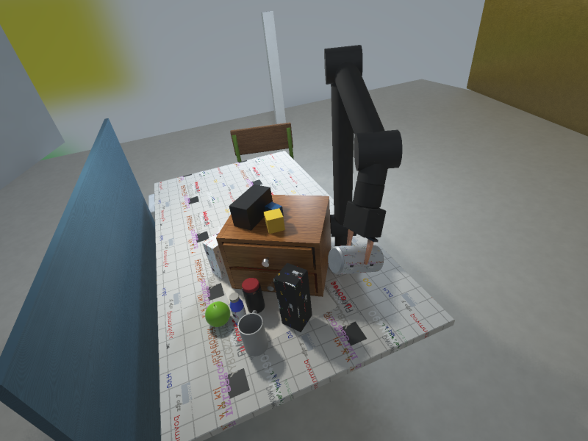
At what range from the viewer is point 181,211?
64.59 inches

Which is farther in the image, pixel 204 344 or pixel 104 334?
pixel 204 344

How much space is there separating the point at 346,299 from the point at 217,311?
0.430 meters

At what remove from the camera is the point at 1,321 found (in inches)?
80.78

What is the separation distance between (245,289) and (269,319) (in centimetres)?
13.8

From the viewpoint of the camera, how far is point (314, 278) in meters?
1.056

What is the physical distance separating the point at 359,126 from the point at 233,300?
0.621 meters

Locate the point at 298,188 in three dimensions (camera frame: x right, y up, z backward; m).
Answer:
(0.022, 0.177, -1.714)

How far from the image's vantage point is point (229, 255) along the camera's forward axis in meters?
1.035

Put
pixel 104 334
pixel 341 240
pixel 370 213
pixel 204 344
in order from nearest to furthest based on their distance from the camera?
pixel 370 213
pixel 104 334
pixel 204 344
pixel 341 240

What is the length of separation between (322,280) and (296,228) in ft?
0.653

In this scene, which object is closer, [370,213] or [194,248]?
[370,213]

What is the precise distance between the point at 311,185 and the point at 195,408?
119.5cm

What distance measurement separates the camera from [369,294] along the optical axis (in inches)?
42.13

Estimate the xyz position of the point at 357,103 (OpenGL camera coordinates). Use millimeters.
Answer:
(144, 266, -702)

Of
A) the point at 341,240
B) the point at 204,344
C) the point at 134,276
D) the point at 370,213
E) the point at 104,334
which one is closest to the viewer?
the point at 370,213

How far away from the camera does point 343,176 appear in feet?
3.156

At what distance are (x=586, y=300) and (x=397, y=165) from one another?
1.875 meters

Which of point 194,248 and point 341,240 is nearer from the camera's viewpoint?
point 341,240

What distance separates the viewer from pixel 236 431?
138.4 centimetres

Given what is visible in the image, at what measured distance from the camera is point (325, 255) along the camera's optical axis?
109.9cm

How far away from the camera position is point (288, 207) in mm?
1119

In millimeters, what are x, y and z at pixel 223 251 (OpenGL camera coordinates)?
(-240, -106, -1047)
